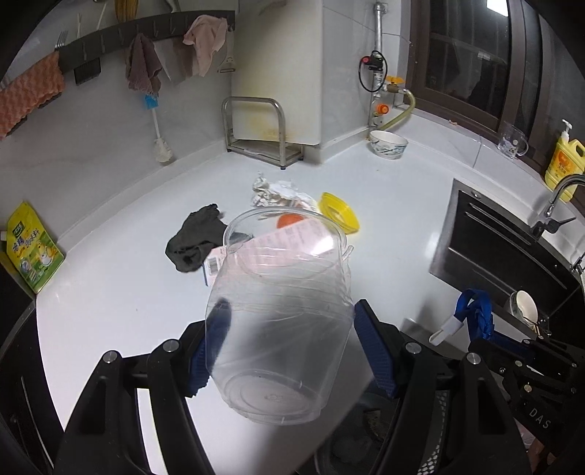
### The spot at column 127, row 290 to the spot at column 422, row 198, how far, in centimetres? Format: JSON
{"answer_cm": 60.2}

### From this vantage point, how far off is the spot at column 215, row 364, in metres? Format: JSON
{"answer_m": 0.081}

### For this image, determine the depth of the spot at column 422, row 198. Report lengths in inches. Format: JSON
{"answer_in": 17.4}

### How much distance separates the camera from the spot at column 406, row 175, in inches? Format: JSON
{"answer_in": 20.1}

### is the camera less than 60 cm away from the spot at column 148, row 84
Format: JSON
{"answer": true}

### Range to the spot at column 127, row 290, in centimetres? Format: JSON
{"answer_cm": 27.2}

